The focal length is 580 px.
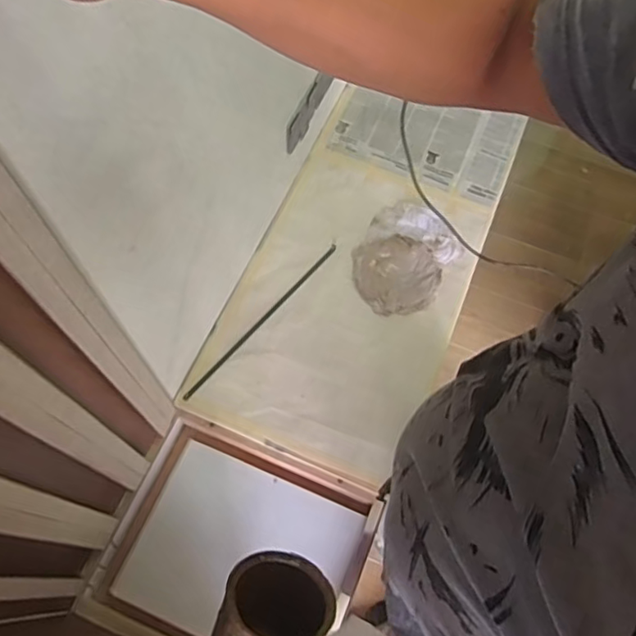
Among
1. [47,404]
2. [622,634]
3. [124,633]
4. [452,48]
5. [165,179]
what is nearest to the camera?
[622,634]

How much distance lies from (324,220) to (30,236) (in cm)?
78.6

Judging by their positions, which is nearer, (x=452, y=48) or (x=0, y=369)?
(x=452, y=48)

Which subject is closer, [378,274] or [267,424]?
[267,424]

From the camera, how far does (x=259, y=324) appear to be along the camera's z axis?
1.121m

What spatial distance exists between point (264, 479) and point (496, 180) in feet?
2.613

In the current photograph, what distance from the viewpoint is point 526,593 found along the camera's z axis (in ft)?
1.079

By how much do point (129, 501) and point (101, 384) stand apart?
1.107ft

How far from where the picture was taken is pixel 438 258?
3.860 feet

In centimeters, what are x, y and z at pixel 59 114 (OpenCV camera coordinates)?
(-22.2, -17.5, 49.7)

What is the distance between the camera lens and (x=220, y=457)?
1054 millimetres

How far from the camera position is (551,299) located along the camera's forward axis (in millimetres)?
1668

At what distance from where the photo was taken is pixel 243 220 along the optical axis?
43.01 inches

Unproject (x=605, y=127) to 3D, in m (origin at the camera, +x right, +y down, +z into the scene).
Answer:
(0.154, -0.102, 0.311)

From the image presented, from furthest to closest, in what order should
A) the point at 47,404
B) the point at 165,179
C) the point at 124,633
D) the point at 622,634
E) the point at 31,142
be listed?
the point at 124,633
the point at 165,179
the point at 47,404
the point at 31,142
the point at 622,634

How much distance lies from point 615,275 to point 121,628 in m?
0.910

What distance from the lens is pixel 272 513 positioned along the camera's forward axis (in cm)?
100.3

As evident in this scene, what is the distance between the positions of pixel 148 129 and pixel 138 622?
2.482 ft

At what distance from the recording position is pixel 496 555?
35.0 cm

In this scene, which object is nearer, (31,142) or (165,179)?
(31,142)

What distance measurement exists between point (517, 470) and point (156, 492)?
0.837 m

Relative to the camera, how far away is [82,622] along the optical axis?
2.900ft

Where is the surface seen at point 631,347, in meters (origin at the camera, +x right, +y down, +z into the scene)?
(0.156, 0.014, 0.288)
